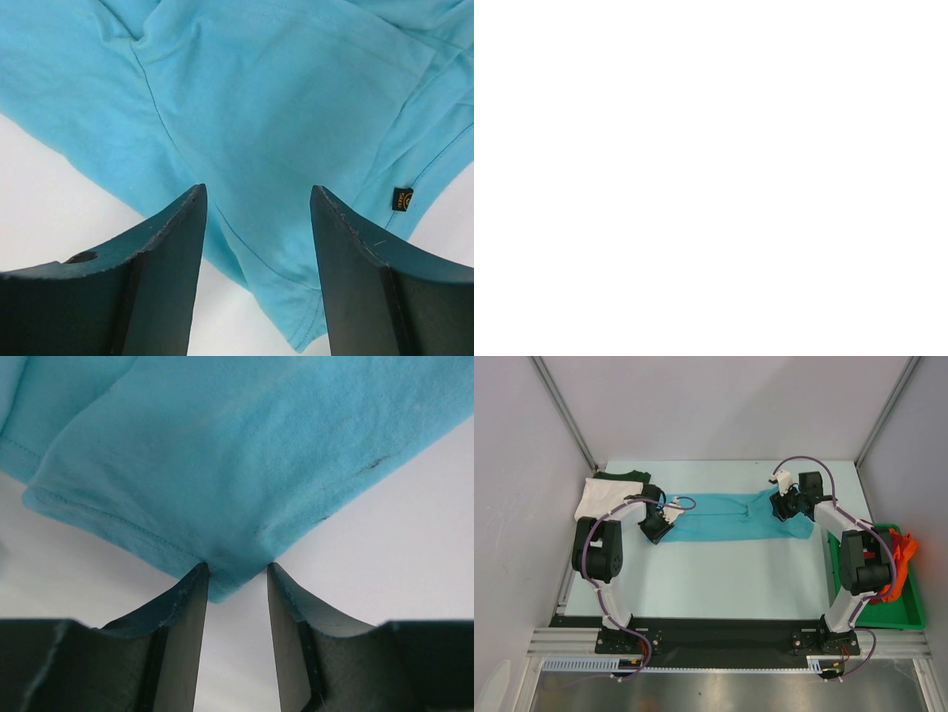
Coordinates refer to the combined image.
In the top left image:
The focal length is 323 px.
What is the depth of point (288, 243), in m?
0.225
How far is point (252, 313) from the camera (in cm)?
24.7
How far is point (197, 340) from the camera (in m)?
0.248
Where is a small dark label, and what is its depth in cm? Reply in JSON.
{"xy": [402, 198], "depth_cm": 22.4}
